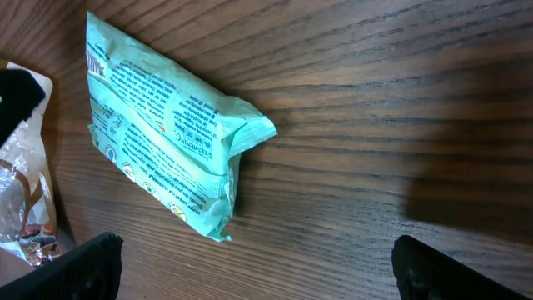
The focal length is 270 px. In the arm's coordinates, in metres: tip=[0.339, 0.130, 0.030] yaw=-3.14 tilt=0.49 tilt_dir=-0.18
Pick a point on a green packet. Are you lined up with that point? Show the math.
Green packet: pixel (175, 130)
Where the gripper would land: (303, 198)
Offset right in the picture ≈ -0.051 m
Offset up in the picture ≈ 0.033 m
Picture right, in the arm's axes = (cos(yaw), sin(yaw)) = (cos(-3.14), sin(-3.14)) = (-1.000, -0.002)
Picture up, in the arm's axes = (-sin(yaw), cos(yaw)) = (0.002, -1.000)
Move = offset right · picture right + offset up · picture up = -0.051 · (-1.000, -0.002) + 0.033 · (0.002, -1.000) = (0.051, -0.033) m
Goal = tip + move = (0.339, 0.130) + (0.051, -0.033) = (0.390, 0.097) m
Length of the move = √(0.051² + (-0.033)²) = 0.061 m
Lined up (within 0.02 m)? 0.061 ≥ 0.02, so no
